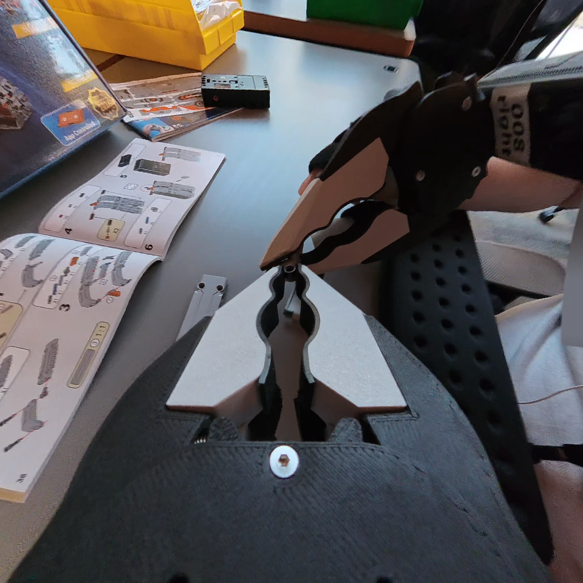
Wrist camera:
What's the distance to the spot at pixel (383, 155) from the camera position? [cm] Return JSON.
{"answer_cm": 14.3}
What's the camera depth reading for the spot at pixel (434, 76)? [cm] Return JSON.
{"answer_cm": 88.3}
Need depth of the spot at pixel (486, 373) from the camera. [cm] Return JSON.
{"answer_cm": 18.3}
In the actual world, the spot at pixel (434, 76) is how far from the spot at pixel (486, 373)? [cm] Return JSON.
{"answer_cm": 115.1}
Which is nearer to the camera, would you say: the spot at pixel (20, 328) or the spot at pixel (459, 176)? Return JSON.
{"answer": "spot at pixel (459, 176)"}
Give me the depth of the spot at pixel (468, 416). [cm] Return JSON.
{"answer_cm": 16.6}
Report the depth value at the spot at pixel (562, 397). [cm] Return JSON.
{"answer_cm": 18.4}
